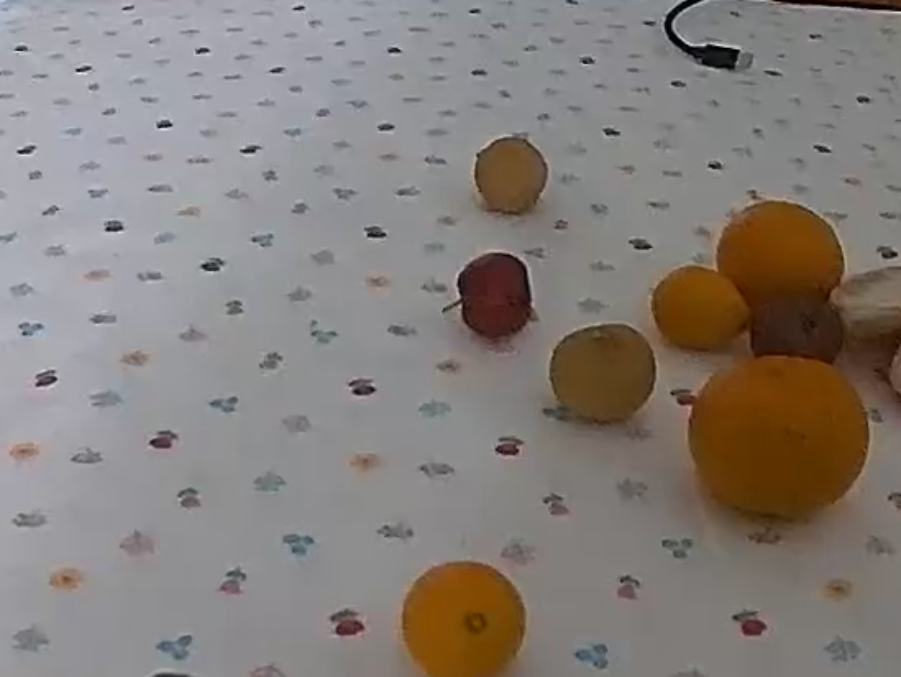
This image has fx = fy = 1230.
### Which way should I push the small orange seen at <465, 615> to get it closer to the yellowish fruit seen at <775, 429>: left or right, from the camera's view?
right

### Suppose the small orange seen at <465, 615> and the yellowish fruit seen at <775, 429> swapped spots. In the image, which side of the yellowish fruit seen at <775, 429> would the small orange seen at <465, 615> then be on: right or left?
right

